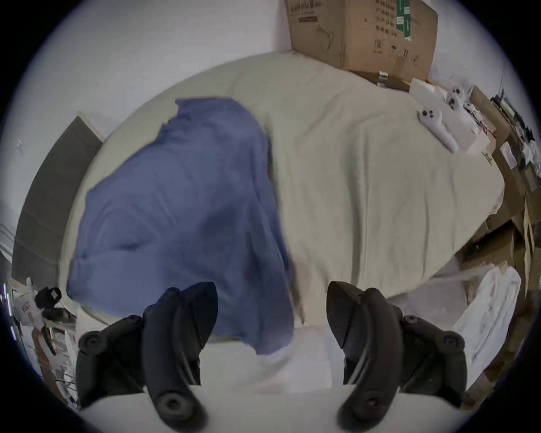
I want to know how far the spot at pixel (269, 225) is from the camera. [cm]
17.5

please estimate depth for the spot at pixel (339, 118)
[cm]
23.6

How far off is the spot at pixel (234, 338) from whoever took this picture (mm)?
136

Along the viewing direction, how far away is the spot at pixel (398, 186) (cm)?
16.6

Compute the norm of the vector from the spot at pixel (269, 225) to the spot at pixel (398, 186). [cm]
17.9

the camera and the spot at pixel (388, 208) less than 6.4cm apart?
no

